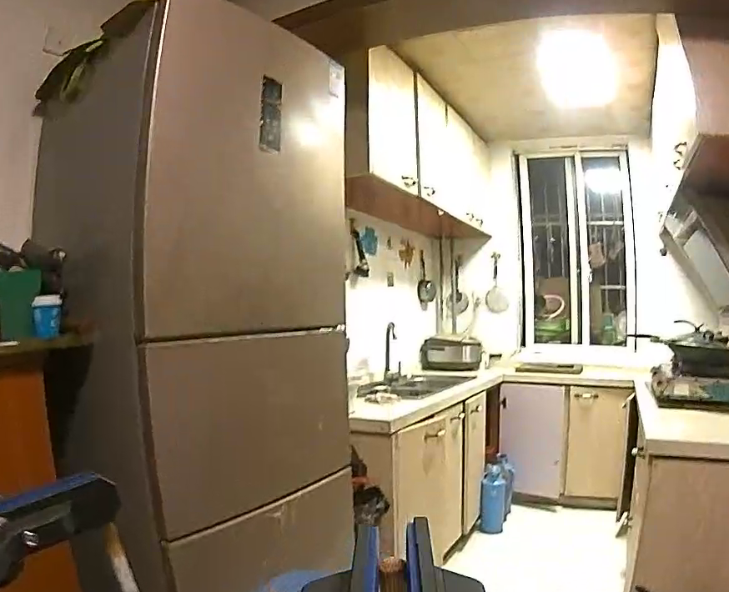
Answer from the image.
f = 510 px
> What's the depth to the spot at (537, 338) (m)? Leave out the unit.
3.35
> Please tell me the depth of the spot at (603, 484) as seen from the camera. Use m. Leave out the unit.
2.55
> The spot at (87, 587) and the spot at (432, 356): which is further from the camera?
spot at (432, 356)
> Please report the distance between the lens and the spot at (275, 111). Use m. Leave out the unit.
1.06
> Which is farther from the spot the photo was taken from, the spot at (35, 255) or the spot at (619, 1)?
spot at (619, 1)
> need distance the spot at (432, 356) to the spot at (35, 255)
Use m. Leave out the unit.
2.51
